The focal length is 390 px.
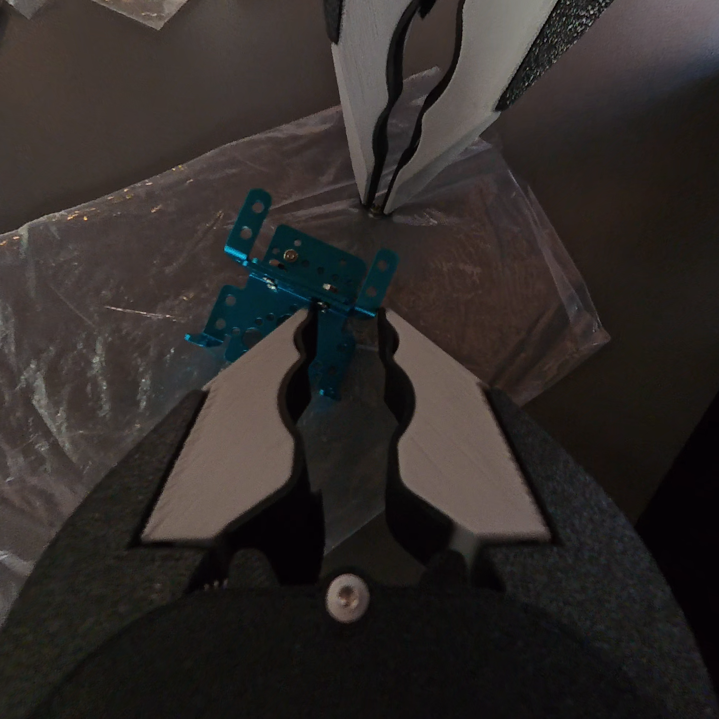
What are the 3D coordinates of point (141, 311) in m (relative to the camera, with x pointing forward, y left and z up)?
(0.155, 0.089, 0.020)

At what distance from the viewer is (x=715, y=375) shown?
0.619ft

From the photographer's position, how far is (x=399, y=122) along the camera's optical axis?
199mm

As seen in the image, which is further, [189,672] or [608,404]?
[608,404]

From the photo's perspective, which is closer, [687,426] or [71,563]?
[71,563]

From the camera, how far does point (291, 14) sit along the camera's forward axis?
0.681ft

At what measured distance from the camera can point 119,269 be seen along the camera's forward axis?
15.8 cm

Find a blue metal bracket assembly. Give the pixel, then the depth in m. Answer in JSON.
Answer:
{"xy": [306, 267], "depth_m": 0.147}

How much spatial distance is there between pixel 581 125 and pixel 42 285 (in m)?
0.282

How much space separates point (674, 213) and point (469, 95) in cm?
15.8

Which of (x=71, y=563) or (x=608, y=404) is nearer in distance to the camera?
(x=71, y=563)

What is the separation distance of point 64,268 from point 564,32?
0.195 m

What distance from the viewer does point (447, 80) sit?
13.0 centimetres

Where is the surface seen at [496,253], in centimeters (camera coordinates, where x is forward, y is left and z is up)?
(18.8, -6.7, 5.3)

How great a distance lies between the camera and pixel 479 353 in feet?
0.568

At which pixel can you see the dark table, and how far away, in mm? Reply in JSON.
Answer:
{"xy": [93, 113], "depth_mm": 175}

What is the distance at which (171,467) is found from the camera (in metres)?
0.074

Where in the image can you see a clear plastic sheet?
(43, 311)

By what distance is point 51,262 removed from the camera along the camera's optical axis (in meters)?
0.154

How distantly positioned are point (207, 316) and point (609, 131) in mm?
243
